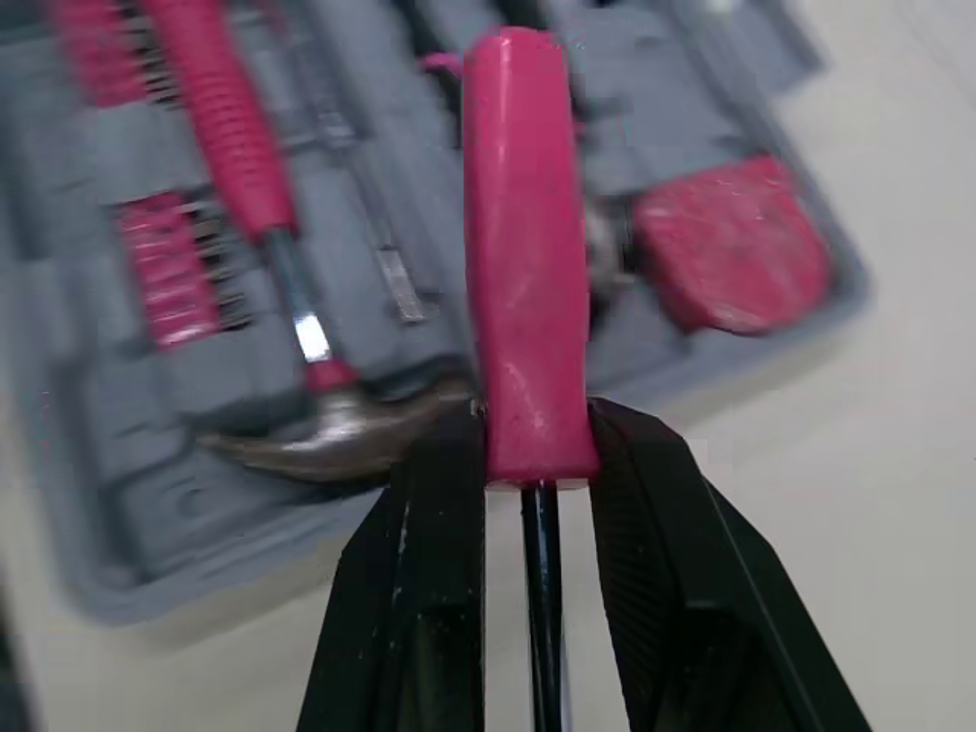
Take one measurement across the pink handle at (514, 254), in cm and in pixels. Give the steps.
Actual size ≈ 2.0 cm
Edge pixels: (469, 257), (585, 250)
Apparent size = √((585 − 469)² + (257 − 250)²) = 116 px
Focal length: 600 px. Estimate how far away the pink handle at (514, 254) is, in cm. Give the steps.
Depth = focal length × actual size ÷ apparent size = 600 × 2.0 ÷ 116 = 10.3 cm
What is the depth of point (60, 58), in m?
0.187
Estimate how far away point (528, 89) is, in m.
0.103
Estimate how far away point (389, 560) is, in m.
0.064
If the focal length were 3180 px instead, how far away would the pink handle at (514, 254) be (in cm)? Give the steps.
Depth = focal length × actual size ÷ apparent size = 3180 × 2.0 ÷ 116 = 54.8 cm
